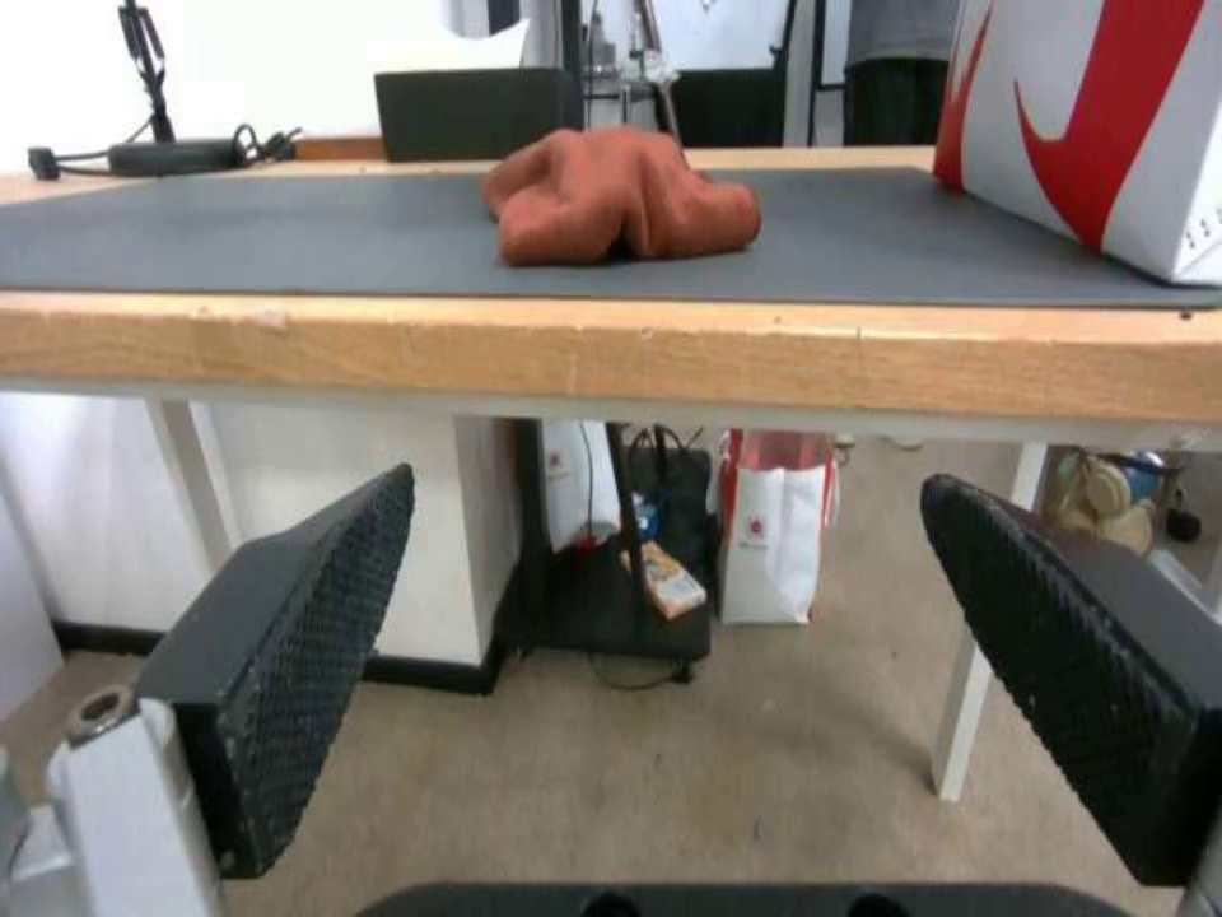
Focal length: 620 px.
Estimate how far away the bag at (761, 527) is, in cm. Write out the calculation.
Physical size ≈ 19.9 cm
Edge pixels: (723, 527), (824, 527)
Apparent size = 824 - 723 = 101 px
Distance from the camera = focal length * physical size / apparent size = 620 * 19.9 / 101 = 122.2 cm
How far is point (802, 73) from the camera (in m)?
2.361
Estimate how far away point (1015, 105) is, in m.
0.330
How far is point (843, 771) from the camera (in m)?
1.017
